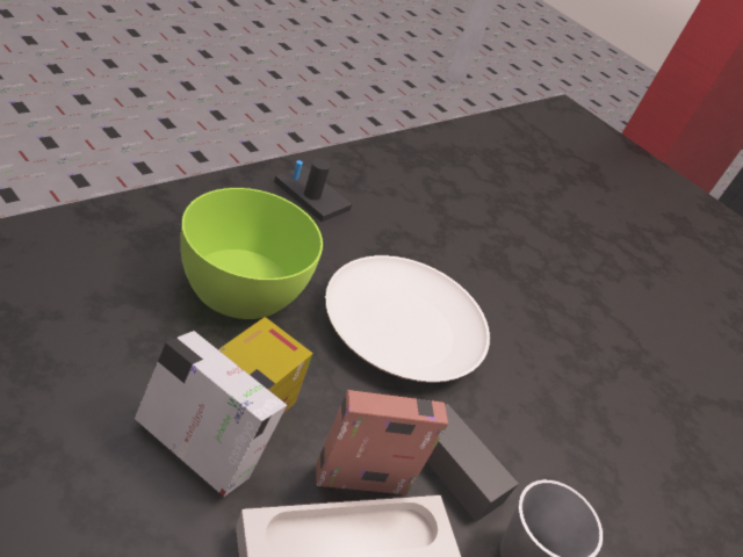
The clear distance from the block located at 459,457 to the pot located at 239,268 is 214mm.
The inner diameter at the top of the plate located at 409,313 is 219mm.
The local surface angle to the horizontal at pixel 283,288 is 86 deg.
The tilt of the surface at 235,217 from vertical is 12 deg.
